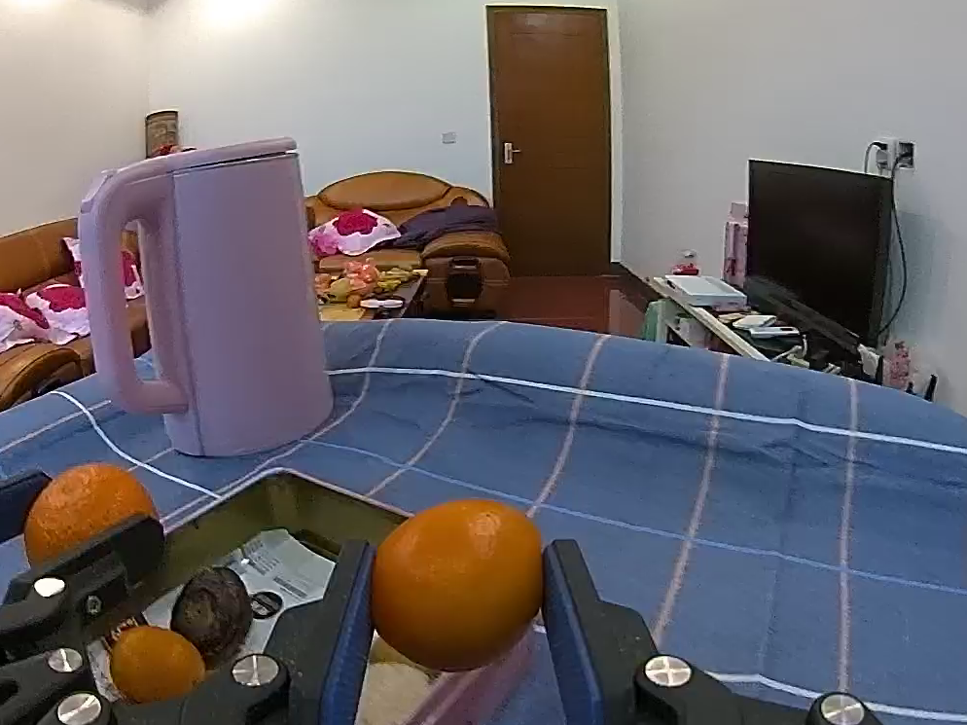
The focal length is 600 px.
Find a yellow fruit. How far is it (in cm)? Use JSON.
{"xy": [460, 576], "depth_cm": 10.6}
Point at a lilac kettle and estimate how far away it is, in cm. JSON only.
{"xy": [239, 383], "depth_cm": 39.2}
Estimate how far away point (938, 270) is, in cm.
109.9
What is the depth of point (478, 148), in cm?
397.5
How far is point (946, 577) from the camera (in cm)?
23.1
